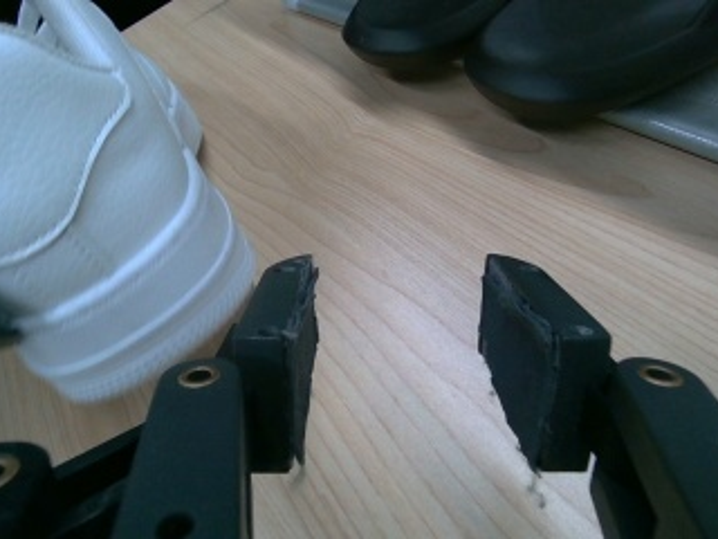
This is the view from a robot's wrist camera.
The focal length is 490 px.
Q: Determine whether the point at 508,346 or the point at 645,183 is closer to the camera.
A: the point at 508,346
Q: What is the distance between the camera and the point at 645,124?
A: 20.4cm
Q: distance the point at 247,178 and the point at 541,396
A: 22.6cm
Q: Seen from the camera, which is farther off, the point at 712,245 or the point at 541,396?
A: the point at 712,245
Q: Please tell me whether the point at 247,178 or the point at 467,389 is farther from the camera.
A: the point at 247,178
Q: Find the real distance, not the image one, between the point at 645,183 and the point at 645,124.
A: 2.8cm
